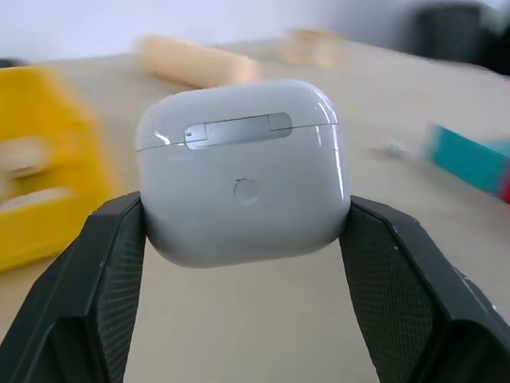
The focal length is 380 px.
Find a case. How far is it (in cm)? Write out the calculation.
Position in the image: (243, 184)
Opposite edges: (142, 186), (341, 160)
Size in pixels = sqrt((341 - 142)^2 + (186 - 160)^2) = 201 px
True size ≈ 4.9 cm
Depth = focal length * true size / size in pixels = 380 * 4.9 / 201 = 9.3 cm
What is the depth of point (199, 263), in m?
0.094
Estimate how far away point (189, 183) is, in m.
0.091
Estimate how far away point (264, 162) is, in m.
0.090
